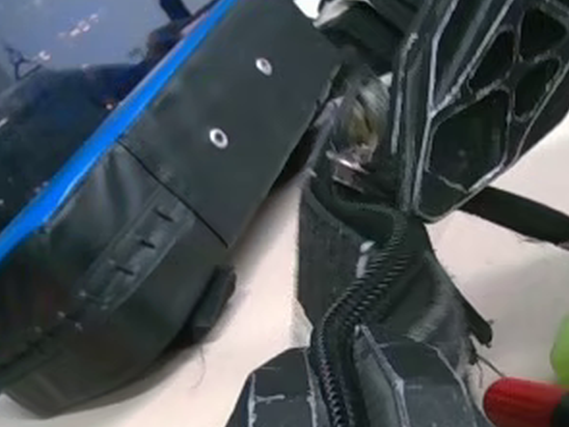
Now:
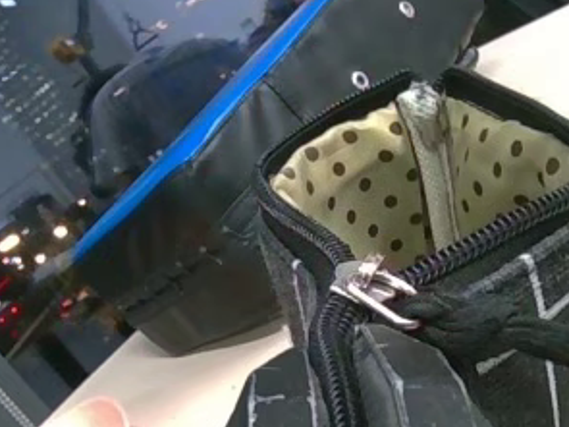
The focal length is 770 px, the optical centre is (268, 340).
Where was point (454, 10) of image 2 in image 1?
[311, 67]
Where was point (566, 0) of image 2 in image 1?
hidden
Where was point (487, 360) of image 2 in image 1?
out of view
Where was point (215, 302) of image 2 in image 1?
[77, 365]
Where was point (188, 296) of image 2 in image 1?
[49, 359]
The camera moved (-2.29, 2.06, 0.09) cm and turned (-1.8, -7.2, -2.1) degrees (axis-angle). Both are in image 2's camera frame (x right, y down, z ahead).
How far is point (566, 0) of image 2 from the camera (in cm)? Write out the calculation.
In image 1: hidden, so can't triangulate
Depth by eye ≈ 85.9 cm
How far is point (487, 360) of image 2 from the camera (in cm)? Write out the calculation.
In image 1: out of view, so can't triangulate
Depth by eye ≈ 10.8 cm
